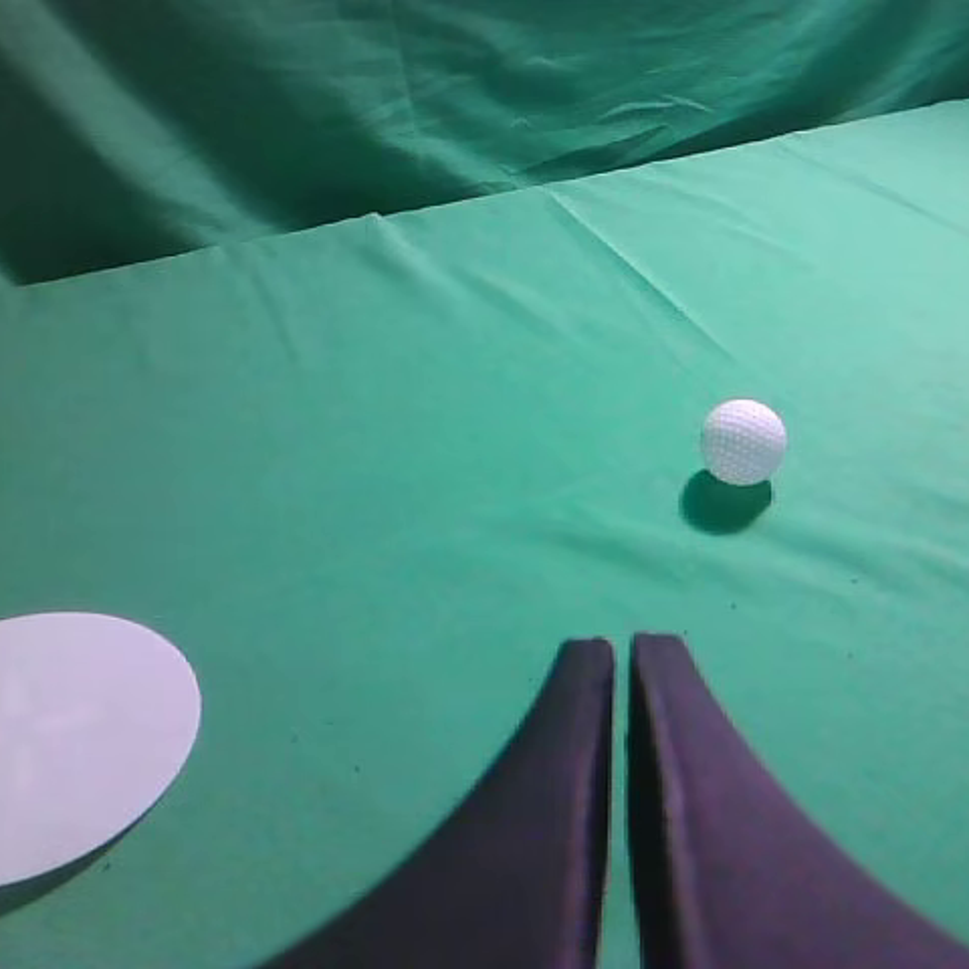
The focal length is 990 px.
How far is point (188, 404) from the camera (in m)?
0.541
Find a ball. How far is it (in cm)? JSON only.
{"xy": [743, 435], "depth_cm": 44.8}
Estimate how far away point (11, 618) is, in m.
0.412
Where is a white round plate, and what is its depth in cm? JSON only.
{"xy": [79, 705], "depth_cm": 36.5}
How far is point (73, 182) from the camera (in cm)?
66.3
